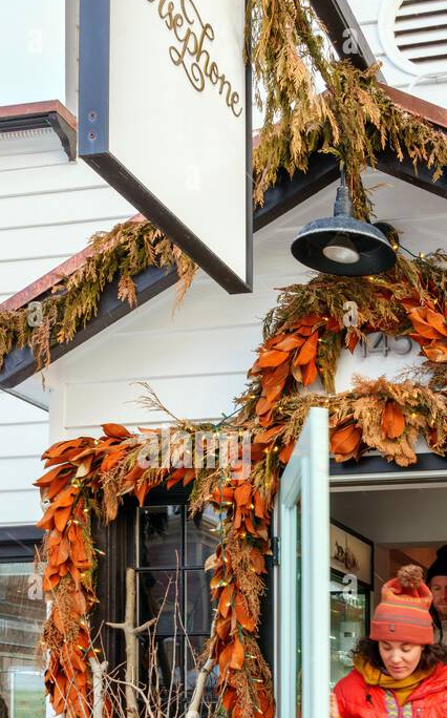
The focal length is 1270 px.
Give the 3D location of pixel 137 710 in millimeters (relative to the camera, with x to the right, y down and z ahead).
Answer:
(-327, 1341, 4749)

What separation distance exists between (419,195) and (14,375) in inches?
66.3

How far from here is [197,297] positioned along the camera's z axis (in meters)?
5.05

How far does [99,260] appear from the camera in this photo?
4835 mm

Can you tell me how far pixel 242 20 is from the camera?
3715 mm

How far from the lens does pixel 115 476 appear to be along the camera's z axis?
4.70 metres

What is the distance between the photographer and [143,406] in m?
5.04

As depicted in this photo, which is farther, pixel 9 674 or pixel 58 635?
pixel 9 674

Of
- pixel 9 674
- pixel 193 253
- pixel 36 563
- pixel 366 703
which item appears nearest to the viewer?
pixel 193 253

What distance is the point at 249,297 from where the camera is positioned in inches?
198

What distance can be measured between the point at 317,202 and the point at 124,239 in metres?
0.78

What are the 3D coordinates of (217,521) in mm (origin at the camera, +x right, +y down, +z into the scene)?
(-22, 637, 4969)

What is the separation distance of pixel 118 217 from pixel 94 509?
7.94 feet

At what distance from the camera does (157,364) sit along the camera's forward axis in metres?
5.08

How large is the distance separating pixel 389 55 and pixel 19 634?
354cm

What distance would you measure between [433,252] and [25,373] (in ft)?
5.30

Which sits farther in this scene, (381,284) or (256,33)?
(381,284)

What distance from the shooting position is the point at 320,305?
15.5 feet

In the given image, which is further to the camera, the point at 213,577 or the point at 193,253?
the point at 213,577

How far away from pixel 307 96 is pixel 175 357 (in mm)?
1311

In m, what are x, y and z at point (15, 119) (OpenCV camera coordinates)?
(-1.11, -1.27, 6.92)

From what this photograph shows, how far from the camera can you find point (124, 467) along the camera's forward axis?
4.69m

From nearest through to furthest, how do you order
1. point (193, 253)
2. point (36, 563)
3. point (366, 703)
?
point (193, 253) < point (366, 703) < point (36, 563)
